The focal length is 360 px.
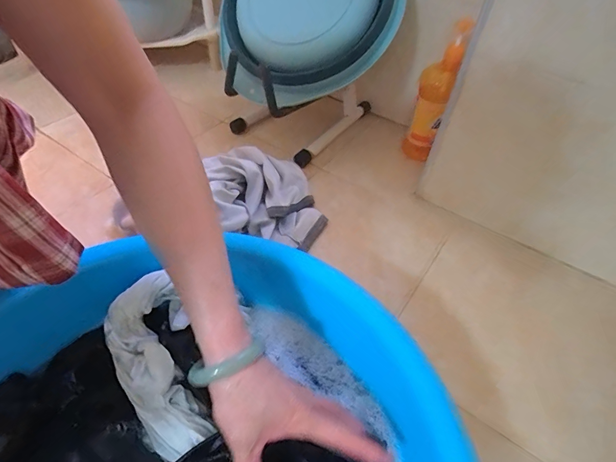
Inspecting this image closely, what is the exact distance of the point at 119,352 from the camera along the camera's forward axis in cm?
36.0

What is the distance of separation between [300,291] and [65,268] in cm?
22.9

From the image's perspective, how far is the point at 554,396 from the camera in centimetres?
48.0

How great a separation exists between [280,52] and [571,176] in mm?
557

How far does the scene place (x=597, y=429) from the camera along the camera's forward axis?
0.452 meters

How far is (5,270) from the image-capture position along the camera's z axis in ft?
0.819

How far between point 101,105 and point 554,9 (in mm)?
480

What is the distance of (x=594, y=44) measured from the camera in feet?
1.403

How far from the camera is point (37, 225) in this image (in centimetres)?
22.5

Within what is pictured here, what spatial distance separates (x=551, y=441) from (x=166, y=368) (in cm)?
46.5

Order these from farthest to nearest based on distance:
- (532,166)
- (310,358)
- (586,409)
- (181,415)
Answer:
(532,166) → (586,409) → (310,358) → (181,415)

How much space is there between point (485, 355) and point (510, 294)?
0.131 metres

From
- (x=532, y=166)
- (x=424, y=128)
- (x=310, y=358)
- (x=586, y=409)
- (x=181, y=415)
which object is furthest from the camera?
(x=424, y=128)

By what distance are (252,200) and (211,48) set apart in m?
0.608

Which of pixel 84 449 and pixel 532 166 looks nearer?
pixel 84 449

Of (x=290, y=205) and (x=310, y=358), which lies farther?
(x=290, y=205)

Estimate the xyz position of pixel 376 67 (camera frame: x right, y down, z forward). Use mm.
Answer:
(175, -418, 918)

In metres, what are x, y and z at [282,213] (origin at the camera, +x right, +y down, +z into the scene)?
(-0.044, -0.030, 0.626)

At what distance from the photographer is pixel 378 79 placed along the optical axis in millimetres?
913

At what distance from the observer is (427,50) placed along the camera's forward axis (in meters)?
0.728

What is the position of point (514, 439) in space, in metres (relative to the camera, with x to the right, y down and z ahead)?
(0.254, 0.256, 0.440)

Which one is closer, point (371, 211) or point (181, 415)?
point (181, 415)

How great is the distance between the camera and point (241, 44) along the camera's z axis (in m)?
0.714
